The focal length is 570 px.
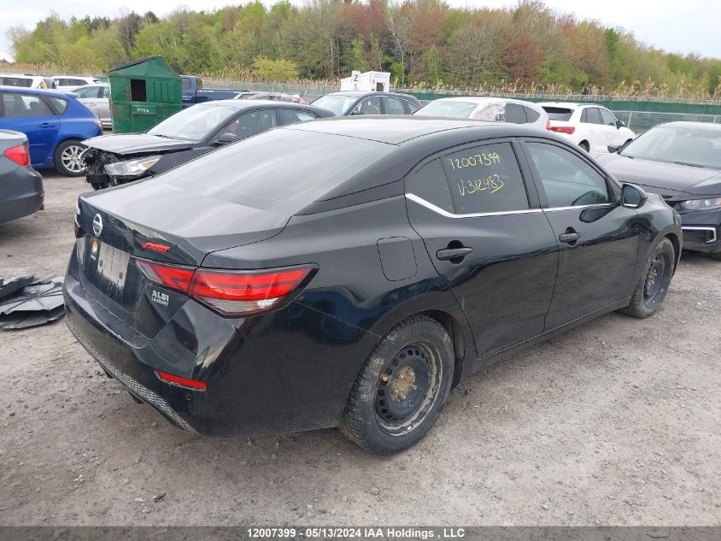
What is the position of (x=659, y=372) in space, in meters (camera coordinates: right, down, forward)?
(2.15, 0.73, 4.08)

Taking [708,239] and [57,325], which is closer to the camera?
[57,325]

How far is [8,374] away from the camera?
3586 millimetres

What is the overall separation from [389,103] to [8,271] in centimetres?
976

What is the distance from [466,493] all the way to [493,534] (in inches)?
10.7

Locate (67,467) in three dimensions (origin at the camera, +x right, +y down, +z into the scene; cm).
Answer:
(-142, 96, 276)

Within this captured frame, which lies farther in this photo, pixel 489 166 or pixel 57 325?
pixel 57 325

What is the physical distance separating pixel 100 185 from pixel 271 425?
224 inches

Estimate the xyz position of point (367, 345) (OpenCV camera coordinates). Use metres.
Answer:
(0.03, 0.34, 2.61)

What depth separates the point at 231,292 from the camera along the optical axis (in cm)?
226

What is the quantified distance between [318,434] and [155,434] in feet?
2.86

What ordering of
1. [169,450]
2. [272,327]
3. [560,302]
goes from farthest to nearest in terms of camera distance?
[560,302] > [169,450] > [272,327]

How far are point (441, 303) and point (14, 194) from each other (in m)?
5.32

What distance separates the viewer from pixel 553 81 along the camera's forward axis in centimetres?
7977

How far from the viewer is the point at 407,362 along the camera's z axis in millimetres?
2908

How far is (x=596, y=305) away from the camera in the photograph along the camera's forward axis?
13.7 ft

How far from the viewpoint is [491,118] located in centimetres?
1160

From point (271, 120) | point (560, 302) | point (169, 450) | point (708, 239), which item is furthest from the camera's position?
point (271, 120)

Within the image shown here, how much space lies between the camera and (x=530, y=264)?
3.38 meters

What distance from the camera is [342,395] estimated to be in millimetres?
2621

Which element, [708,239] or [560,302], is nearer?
[560,302]

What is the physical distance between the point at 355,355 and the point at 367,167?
3.06 feet

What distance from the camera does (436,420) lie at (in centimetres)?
325
